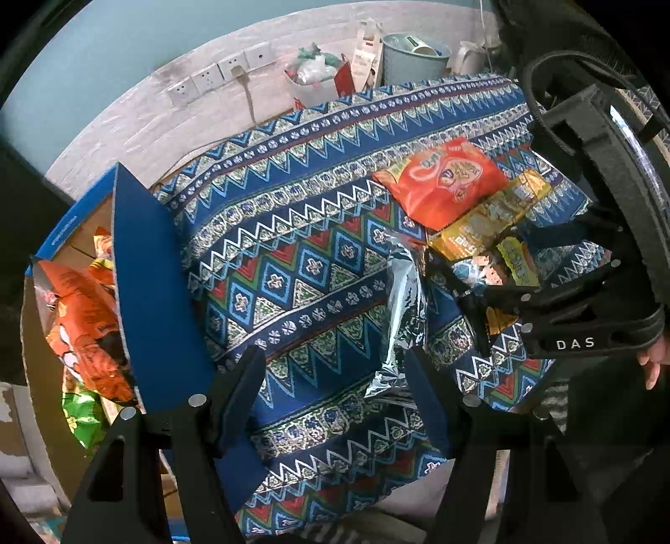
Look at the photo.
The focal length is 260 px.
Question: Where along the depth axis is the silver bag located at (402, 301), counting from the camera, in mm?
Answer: 185

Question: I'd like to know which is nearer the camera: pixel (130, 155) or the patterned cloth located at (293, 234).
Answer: patterned cloth located at (293, 234)

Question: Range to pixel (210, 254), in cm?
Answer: 23

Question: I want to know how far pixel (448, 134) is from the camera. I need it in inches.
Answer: 11

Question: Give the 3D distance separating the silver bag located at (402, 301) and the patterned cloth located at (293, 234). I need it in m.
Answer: 0.12

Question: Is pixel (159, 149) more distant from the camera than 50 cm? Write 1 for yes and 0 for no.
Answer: 1

